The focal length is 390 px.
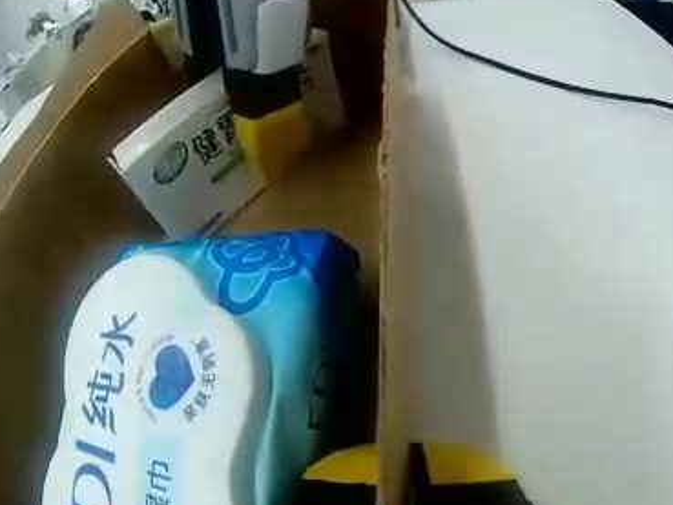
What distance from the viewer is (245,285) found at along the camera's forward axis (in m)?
0.105

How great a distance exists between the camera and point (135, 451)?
0.075 metres

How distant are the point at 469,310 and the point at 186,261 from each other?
10.3 centimetres

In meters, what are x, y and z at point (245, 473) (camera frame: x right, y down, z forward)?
(-0.021, 0.046, 0.071)

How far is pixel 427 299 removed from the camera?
5.80 inches

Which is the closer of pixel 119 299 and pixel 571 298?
pixel 119 299

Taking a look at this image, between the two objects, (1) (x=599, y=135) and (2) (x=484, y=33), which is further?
(2) (x=484, y=33)

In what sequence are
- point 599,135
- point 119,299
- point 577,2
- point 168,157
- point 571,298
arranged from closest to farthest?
point 119,299
point 571,298
point 168,157
point 599,135
point 577,2

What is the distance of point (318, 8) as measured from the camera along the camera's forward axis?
0.600 feet

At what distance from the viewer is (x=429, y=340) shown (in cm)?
13.8

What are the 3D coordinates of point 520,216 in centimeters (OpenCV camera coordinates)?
(8.3, -1.7, 15.9)

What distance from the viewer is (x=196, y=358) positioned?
85 mm

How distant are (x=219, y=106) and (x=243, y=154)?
2.8 cm

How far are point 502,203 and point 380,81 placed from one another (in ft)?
0.343

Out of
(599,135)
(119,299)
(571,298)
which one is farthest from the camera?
(599,135)

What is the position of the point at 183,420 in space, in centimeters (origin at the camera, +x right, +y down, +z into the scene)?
(-3.6, 3.7, 7.7)

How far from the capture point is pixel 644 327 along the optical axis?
0.115 meters

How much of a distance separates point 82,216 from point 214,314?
0.383ft

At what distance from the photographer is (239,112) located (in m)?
0.150

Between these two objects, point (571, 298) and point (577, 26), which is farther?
point (577, 26)

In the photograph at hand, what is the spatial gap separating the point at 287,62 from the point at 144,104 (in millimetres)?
117

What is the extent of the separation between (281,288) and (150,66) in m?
0.188

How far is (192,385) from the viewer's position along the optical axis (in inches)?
3.21
